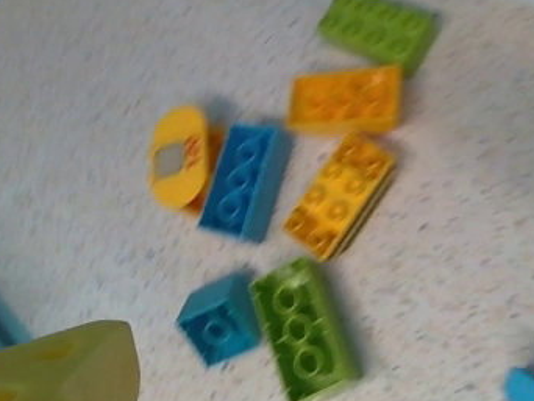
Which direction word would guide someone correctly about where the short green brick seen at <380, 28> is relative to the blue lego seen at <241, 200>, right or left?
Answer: right
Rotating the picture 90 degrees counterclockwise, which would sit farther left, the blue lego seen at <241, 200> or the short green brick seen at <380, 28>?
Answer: the short green brick
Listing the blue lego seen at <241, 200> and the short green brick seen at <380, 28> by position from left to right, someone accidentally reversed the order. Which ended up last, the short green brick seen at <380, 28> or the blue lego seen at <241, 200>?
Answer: the blue lego
